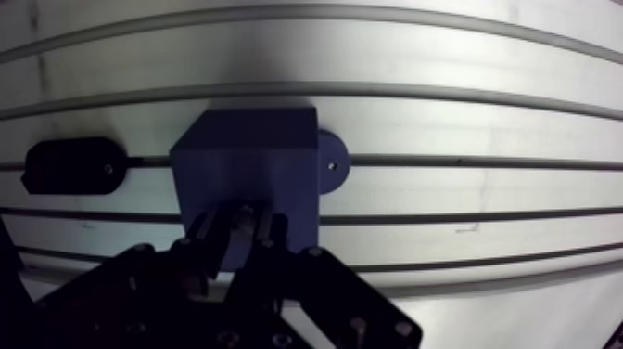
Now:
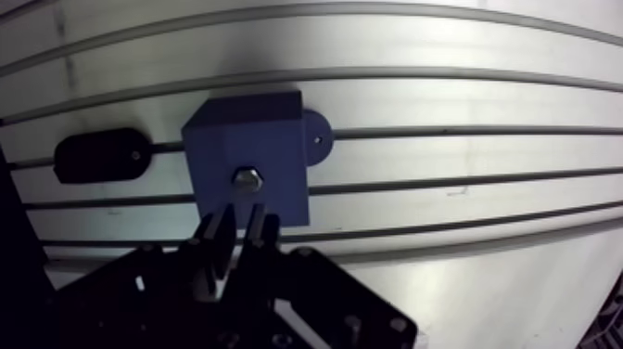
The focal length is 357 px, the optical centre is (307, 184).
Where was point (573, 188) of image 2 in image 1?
[589, 227]
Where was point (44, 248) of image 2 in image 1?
[20, 254]
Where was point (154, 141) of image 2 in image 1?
[129, 154]
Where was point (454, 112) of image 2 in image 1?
[473, 141]
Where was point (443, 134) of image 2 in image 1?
[458, 164]
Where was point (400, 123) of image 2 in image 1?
[411, 151]
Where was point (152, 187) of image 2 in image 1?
[130, 203]
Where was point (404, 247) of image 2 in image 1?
[404, 284]
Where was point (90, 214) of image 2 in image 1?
[63, 226]
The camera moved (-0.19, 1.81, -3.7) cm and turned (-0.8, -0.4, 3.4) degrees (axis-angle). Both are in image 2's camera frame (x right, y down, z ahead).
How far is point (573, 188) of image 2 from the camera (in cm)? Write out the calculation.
Same point in image 1: (589, 227)
Lens distortion: too large to triangulate
Depth ≈ 31.5 cm
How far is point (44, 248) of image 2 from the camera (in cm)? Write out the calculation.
Same point in image 1: (20, 254)
Lens distortion: too large to triangulate
Depth ≈ 33.3 cm
